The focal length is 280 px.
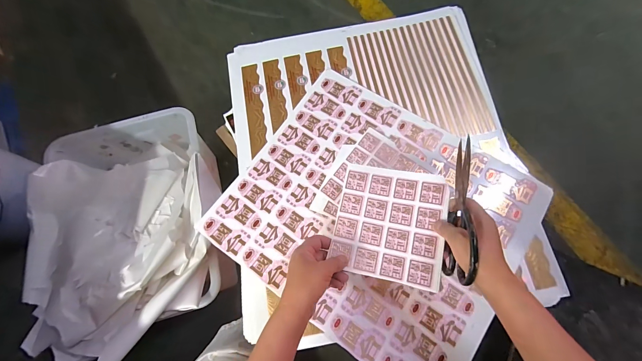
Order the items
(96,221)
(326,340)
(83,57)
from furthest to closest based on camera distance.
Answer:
1. (83,57)
2. (96,221)
3. (326,340)

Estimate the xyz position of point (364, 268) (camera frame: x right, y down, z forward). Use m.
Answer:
(0.065, 0.133, 0.426)

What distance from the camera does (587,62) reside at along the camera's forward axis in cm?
118.7

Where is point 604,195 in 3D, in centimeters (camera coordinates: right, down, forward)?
(107.7, 5.6, 107.7)

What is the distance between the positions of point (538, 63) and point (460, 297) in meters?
1.377

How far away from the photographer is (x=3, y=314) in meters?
0.987

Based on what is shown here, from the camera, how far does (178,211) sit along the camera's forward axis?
2.425 feet

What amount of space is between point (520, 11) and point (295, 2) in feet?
3.673

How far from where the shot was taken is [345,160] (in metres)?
0.553

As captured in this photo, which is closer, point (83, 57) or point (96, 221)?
point (96, 221)

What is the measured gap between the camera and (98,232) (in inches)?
27.54

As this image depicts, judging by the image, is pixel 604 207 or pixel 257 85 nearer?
pixel 257 85

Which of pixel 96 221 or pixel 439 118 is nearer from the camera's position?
pixel 439 118

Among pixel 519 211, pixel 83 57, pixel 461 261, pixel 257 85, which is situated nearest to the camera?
pixel 461 261

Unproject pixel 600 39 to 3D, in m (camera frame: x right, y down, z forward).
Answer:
(1.135, -0.574, 1.154)

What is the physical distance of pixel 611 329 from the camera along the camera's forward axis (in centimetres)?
77.8

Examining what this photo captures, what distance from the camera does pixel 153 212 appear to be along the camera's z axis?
0.739 m

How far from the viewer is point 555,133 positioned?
1.229 meters

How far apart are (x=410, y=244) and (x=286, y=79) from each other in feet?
1.402

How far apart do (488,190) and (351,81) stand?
1.139 feet

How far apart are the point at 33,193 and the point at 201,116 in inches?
24.23

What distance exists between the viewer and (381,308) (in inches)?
18.53

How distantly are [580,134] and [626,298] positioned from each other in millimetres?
645
